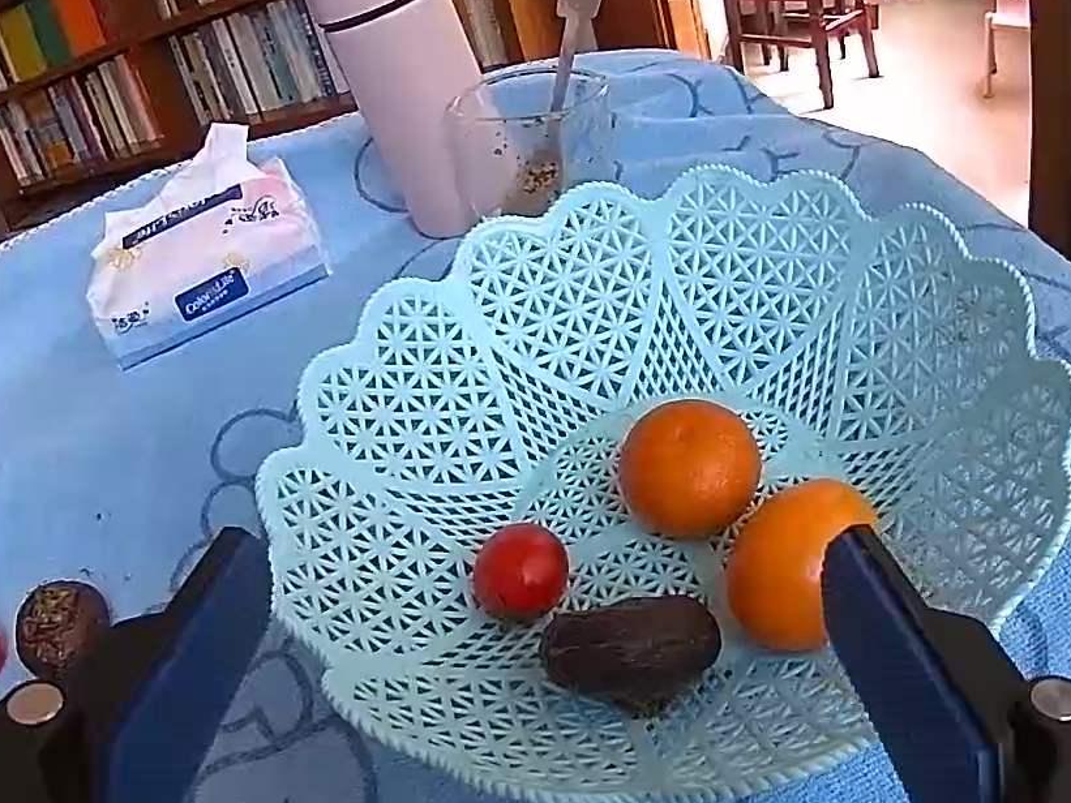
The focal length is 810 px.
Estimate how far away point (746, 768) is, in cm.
12.7
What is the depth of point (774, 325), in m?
0.265
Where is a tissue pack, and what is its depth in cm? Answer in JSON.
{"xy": [210, 267], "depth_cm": 37.9}
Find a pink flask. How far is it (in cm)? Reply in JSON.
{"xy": [393, 85], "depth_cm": 36.7}
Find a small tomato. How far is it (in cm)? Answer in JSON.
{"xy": [519, 570], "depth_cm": 20.4}
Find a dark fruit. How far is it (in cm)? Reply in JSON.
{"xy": [630, 652], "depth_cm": 16.5}
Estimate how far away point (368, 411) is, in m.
0.252
